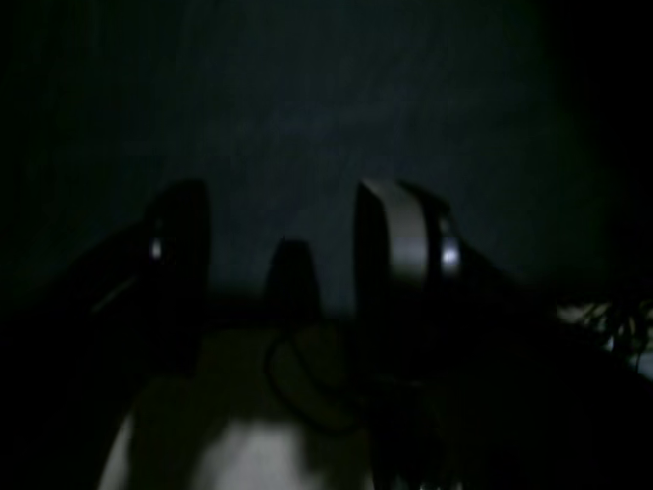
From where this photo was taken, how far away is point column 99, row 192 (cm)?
19.1 centimeters.
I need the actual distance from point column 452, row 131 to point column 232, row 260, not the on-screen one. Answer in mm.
109 millimeters.
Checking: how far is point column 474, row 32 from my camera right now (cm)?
21.4 centimeters.
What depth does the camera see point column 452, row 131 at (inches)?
8.0 inches.
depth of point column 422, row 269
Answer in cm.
8.1 centimeters.
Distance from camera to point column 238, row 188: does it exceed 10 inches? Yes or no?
No.
